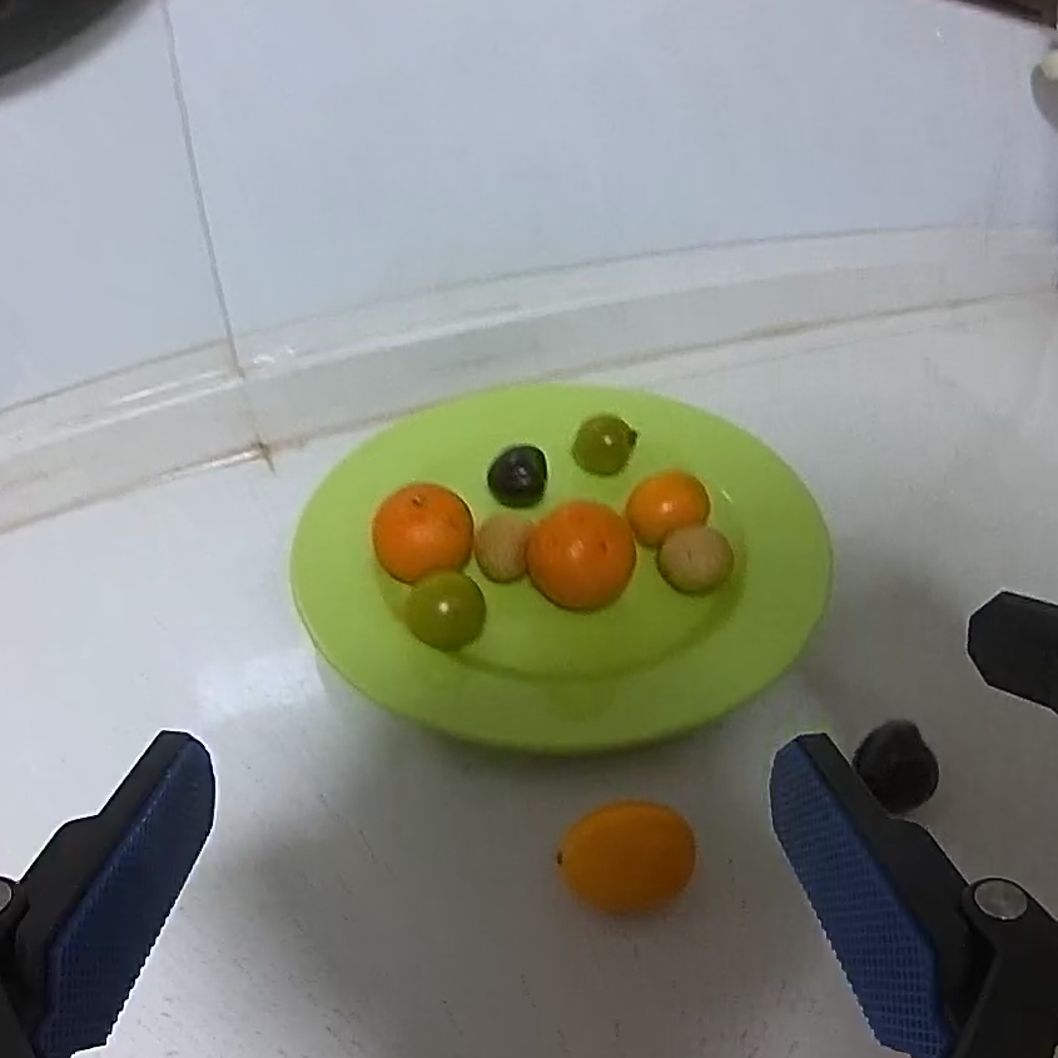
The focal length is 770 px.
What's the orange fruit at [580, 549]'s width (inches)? Maybe 1.5 in.
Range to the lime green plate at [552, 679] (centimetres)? Estimated at 26.4 cm.
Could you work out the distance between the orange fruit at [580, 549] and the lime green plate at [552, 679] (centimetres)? Looks like 4.7 cm.
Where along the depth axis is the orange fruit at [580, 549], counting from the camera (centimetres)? I'd estimate 27.2 cm.
